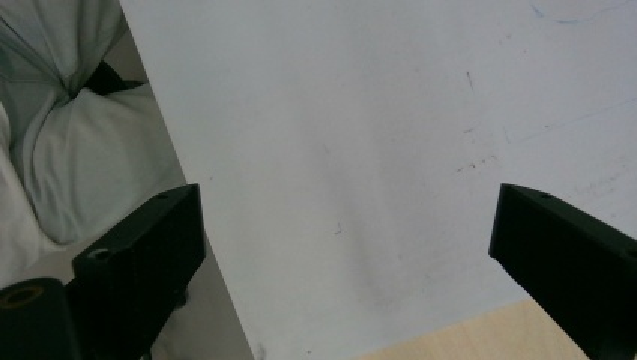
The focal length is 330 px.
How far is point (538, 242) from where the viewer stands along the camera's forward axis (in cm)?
8.0

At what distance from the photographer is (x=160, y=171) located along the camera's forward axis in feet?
1.293

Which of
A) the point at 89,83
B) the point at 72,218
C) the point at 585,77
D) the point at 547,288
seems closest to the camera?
the point at 547,288

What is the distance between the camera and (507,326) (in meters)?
0.259

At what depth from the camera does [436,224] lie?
255mm

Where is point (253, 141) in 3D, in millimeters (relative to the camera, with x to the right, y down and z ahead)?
(-51, -30, 257)

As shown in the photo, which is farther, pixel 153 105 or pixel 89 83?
pixel 89 83

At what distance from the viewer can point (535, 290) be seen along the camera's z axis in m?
0.082

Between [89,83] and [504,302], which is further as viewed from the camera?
[89,83]

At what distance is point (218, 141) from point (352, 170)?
10.7 cm

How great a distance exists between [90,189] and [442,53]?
1.309 ft

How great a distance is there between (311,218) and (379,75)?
0.123m

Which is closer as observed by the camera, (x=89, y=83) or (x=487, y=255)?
(x=487, y=255)

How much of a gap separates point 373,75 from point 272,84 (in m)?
0.079

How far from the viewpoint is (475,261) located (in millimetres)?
255

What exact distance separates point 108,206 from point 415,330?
36.3 cm

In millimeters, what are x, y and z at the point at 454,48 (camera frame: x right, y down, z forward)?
(106, -102, 252)

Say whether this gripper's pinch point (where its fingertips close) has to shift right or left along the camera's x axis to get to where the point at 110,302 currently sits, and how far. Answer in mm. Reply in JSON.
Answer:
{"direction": "left", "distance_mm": 49}

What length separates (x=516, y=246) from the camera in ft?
0.291

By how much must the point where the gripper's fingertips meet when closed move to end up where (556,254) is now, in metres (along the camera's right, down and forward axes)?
(0.046, 0.011, -0.038)

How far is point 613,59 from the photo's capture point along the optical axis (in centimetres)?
25.0

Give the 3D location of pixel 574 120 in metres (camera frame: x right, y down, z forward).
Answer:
(0.199, -0.046, 0.251)

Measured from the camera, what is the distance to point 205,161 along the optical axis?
25.8 cm

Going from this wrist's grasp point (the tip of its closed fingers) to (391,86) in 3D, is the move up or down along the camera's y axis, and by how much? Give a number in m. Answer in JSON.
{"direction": "up", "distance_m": 0.079}

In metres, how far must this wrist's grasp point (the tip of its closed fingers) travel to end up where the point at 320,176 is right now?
0.144

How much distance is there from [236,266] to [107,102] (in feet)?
0.928

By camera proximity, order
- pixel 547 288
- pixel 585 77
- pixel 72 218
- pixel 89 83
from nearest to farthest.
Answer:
pixel 547 288
pixel 585 77
pixel 72 218
pixel 89 83
